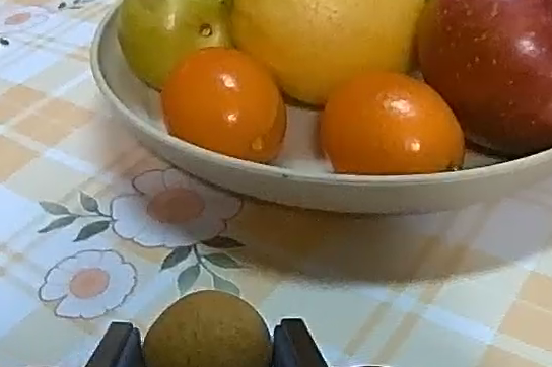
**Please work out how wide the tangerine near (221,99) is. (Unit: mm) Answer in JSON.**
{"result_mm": 38}

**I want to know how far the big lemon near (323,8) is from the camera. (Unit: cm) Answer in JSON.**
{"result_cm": 22.1}

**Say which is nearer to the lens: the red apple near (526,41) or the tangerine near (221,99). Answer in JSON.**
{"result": "red apple"}

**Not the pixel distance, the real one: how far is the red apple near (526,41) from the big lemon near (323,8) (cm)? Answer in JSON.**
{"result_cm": 6.2}

